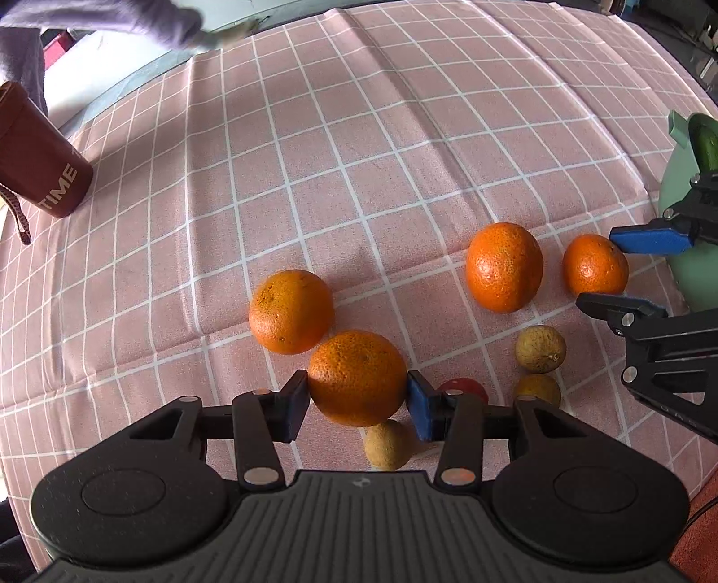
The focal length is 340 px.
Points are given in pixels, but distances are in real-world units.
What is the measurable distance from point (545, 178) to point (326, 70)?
20.7cm

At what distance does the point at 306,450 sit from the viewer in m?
0.168

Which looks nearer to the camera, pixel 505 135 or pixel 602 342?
pixel 602 342

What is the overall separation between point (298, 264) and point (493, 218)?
12.4 cm

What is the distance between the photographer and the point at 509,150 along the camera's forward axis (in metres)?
0.210

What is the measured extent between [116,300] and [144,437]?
188mm

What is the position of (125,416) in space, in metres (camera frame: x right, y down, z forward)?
(-0.163, 0.081, 0.179)

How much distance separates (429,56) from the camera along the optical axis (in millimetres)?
247

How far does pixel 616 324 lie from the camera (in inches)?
4.79

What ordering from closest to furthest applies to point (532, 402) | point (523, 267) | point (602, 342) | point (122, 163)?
point (532, 402), point (523, 267), point (602, 342), point (122, 163)

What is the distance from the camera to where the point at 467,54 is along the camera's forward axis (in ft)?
0.809

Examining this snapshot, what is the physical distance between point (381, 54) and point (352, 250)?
20.5cm

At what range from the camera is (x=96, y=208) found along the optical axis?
23.2 cm

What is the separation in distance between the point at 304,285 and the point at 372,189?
8.7 cm

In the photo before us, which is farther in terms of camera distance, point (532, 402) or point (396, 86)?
point (396, 86)

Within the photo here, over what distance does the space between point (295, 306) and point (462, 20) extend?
0.370 m

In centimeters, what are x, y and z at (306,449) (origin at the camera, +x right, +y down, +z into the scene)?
(-2.9, 8.2, 16.8)

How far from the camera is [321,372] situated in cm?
13.9

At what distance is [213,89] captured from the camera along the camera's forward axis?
0.258 metres

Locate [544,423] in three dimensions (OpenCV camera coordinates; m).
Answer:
(0.052, 0.035, 0.081)

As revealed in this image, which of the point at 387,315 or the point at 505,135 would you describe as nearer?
the point at 387,315

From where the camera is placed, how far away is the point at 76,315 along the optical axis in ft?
0.667

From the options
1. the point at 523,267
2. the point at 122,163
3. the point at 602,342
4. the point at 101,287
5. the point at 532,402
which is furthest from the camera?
the point at 122,163
